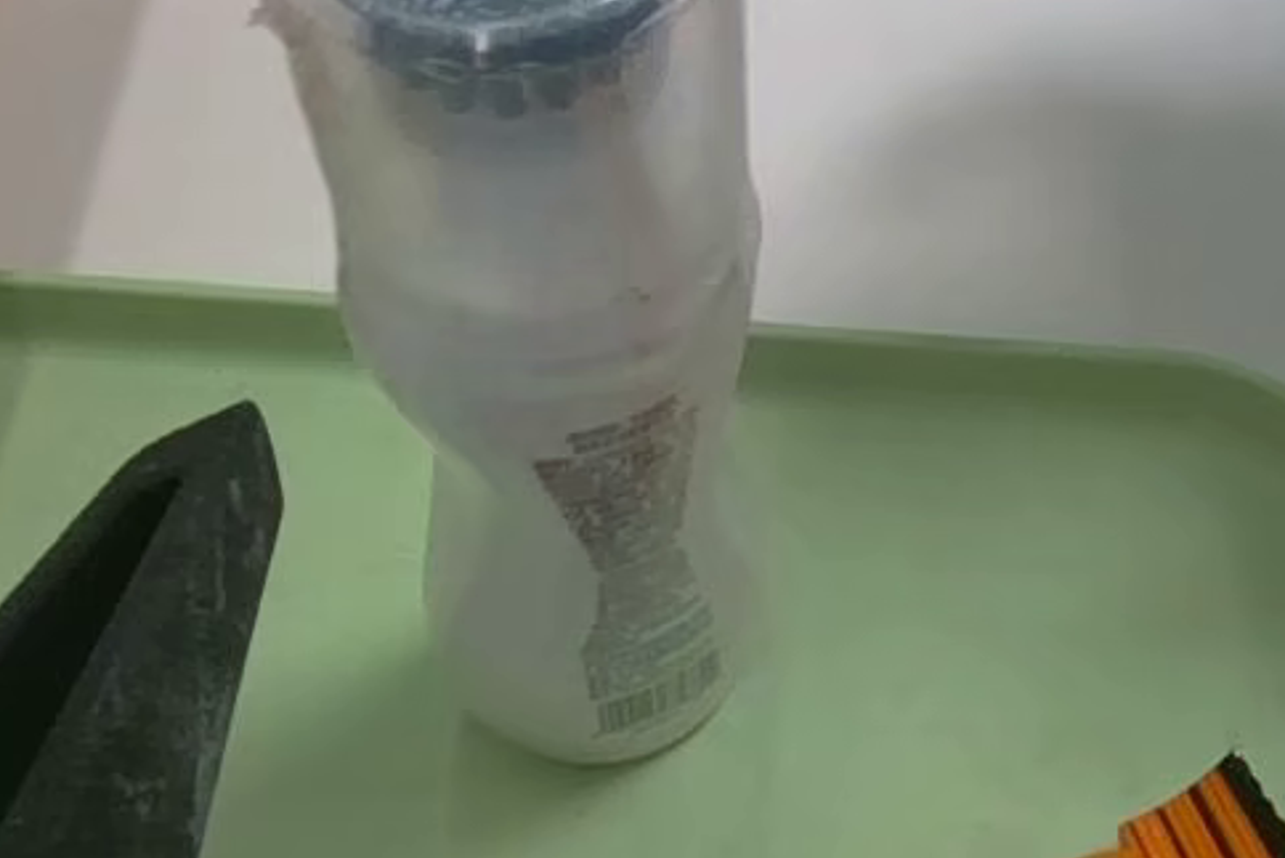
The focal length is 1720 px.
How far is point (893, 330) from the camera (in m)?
0.299
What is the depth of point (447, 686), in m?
0.258
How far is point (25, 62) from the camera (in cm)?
32.2
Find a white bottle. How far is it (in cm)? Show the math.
Position in the image: (564, 362)
Opposite edges: (338, 253), (757, 243)
Apparent size = sqrt((757 - 338)^2 + (253 - 243)^2) = 419 px
True size ≈ 4.0 cm
Depth = focal length * true size / apparent size = 1720 * 4.0 / 419 = 16.4 cm
